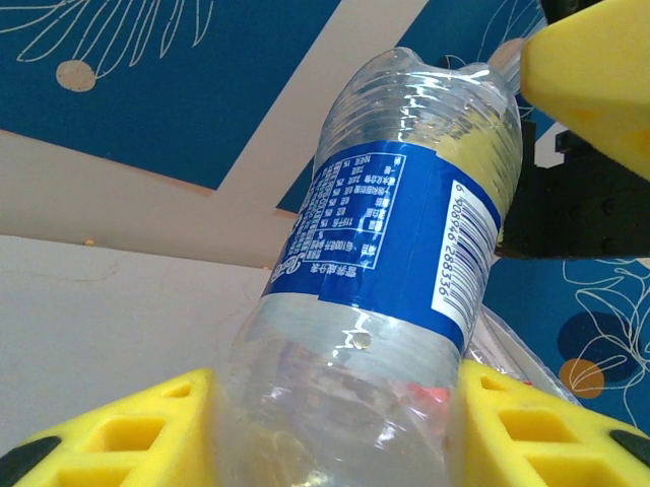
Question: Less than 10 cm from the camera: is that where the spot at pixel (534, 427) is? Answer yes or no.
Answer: Yes

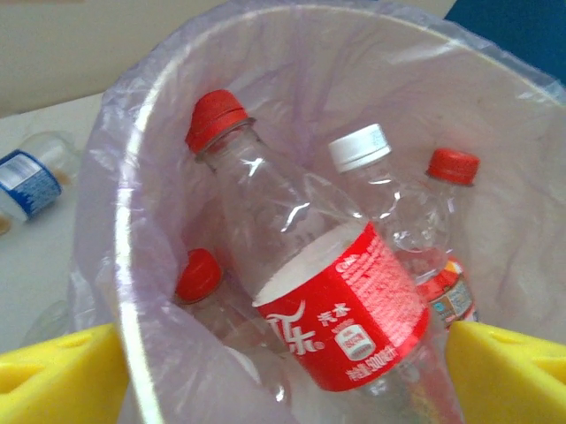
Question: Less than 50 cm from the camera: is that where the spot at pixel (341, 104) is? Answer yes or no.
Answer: Yes

